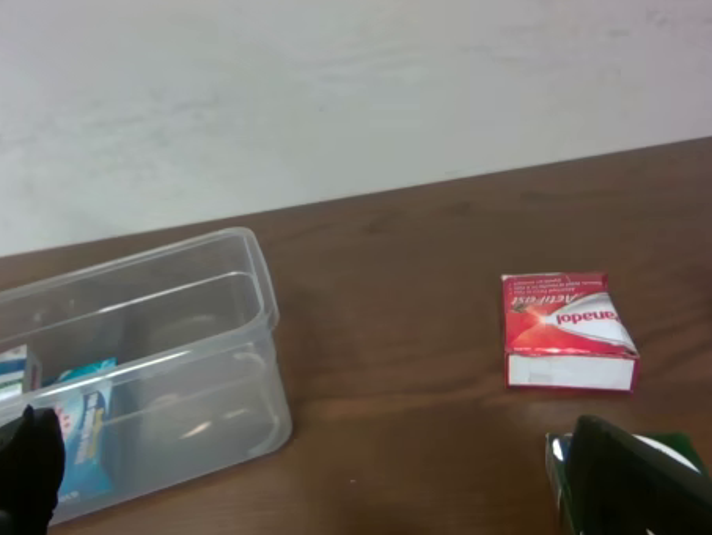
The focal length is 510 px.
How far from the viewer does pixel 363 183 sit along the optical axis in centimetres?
61.5

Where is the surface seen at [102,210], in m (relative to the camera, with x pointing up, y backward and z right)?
(0.071, -0.609, -0.315)

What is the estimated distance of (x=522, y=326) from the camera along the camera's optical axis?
319mm

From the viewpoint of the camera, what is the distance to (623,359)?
29.9 centimetres

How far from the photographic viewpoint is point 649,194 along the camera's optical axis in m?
0.514

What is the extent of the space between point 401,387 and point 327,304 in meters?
0.120

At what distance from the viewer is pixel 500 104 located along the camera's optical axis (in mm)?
578

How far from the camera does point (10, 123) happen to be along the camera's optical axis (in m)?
0.549

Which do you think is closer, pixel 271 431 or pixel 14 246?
pixel 271 431

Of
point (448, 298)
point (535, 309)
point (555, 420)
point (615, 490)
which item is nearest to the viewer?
point (615, 490)

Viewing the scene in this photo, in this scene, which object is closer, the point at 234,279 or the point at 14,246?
the point at 234,279

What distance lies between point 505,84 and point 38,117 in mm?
523

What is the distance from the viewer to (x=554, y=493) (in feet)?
0.860

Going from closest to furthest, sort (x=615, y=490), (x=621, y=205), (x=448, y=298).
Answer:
(x=615, y=490)
(x=448, y=298)
(x=621, y=205)

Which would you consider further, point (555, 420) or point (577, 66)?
point (577, 66)

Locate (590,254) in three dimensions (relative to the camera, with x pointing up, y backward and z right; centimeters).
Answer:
(1.1, -44.3, 19.5)

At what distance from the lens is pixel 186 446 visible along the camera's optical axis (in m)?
0.295

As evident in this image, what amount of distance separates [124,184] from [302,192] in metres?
0.216

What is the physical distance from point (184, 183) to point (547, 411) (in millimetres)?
470

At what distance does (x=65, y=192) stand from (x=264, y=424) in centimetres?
46.1

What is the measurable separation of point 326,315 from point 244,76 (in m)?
0.291

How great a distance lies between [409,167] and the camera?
60.8 centimetres

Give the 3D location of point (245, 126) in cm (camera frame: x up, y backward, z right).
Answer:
(16.0, -57.1, -12.6)
